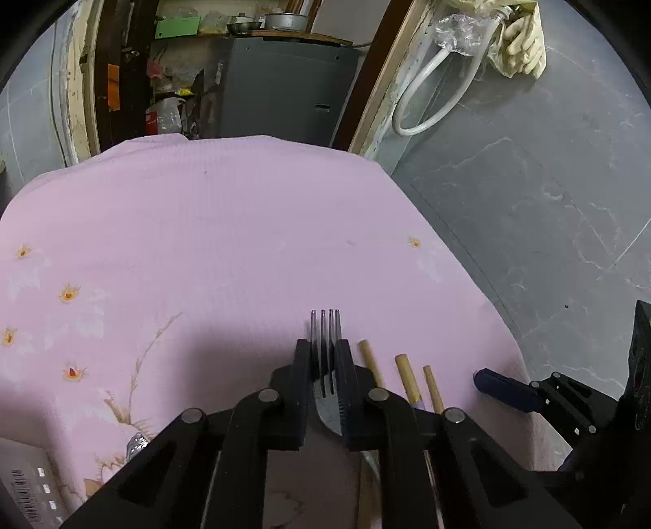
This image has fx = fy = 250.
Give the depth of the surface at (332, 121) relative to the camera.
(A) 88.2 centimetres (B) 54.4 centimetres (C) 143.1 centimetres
A
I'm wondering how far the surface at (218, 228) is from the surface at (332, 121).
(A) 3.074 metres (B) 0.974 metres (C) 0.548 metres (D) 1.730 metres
B
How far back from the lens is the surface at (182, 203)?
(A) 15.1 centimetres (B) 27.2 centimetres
A
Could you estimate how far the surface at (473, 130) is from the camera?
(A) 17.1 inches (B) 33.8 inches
A
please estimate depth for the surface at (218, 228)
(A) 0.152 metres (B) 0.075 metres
A
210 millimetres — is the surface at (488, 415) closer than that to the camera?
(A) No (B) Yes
B
